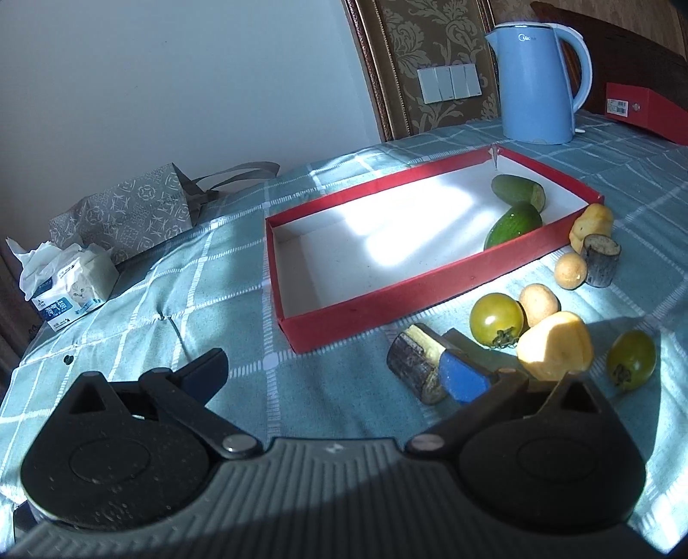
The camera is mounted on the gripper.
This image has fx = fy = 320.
Prompt: Could you check if the spot at pixel (315,293) is closer to the camera than 55cm?
Response: Yes

Prompt: Could you check if the spot at pixel (394,119) is closer to the camera than 97cm?
Response: Yes

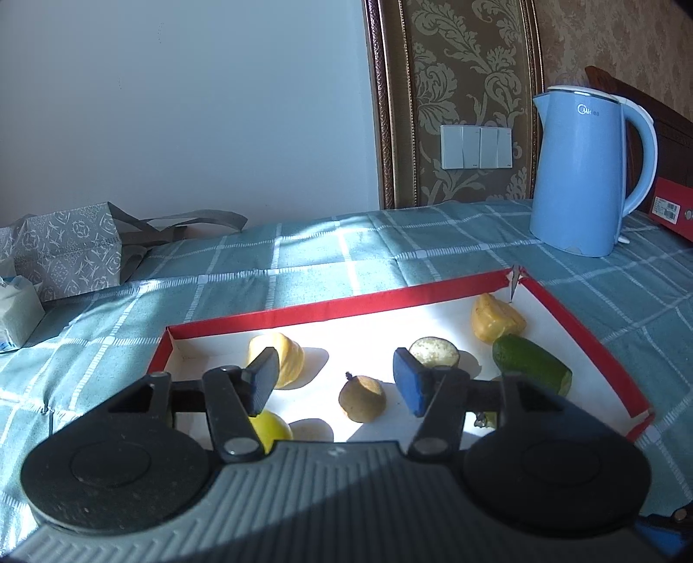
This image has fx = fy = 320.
Prompt: Could you check if the spot at pixel (492,302) is closer to the camera than 40cm?
Response: Yes

Prompt: Could you check if the spot at pixel (388,92) is closer to the camera than 120cm?
Response: Yes

